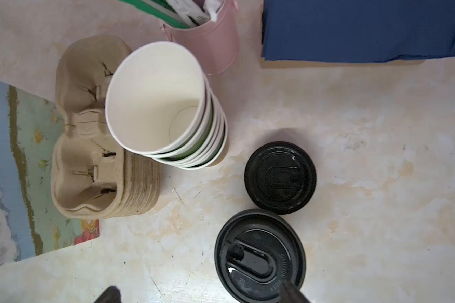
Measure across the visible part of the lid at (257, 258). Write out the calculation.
Real span ≈ 8.5 cm
Edges: (225, 287), (292, 228)
Span in pixels = √((292 − 225)² + (287 − 228)²) = 89 px
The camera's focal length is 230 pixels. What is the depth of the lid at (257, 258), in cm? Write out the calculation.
Depth = focal length × real span ÷ span in pixels = 230 × 8.5 ÷ 89 = 22.0 cm
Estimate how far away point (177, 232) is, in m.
0.38
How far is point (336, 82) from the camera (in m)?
0.33
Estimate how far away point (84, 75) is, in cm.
32.2
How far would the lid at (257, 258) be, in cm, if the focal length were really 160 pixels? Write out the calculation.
Depth = focal length × real span ÷ span in pixels = 160 × 8.5 ÷ 89 = 15.3 cm
